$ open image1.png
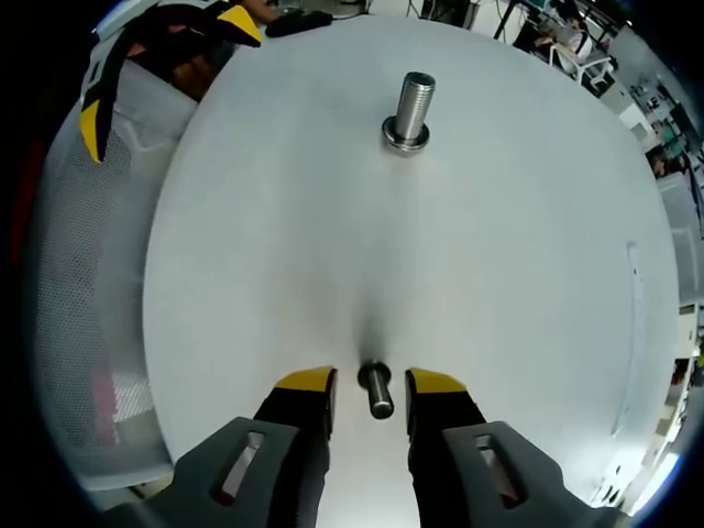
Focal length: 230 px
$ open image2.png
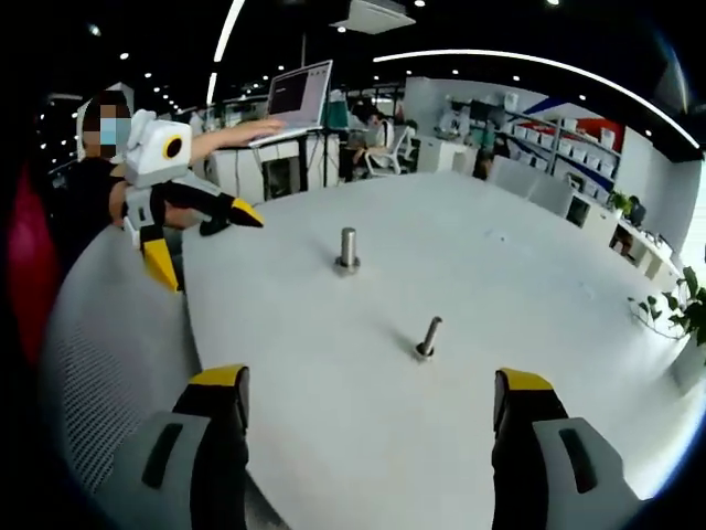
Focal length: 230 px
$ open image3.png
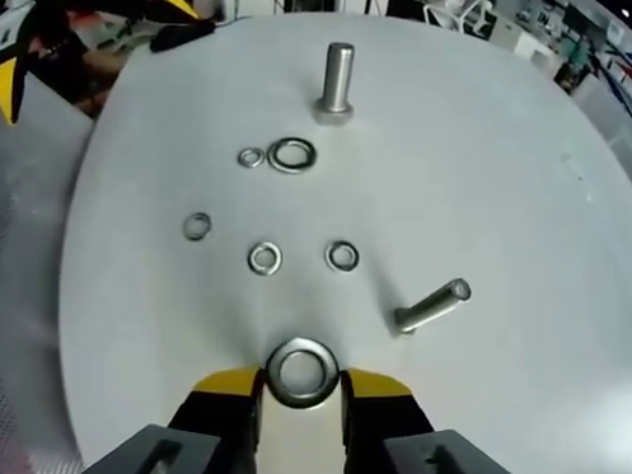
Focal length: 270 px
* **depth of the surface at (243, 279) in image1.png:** 5.6 inches
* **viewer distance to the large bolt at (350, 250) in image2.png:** 12.3 inches
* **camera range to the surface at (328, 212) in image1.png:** 5.9 inches
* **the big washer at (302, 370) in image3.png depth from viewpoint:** 4.6 inches
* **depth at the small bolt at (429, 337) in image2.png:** 8.2 inches
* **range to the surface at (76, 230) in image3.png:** 5.6 inches
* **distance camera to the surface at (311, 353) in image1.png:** 5.3 inches
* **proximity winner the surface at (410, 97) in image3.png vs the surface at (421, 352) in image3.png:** The surface at (421, 352) in image3.png
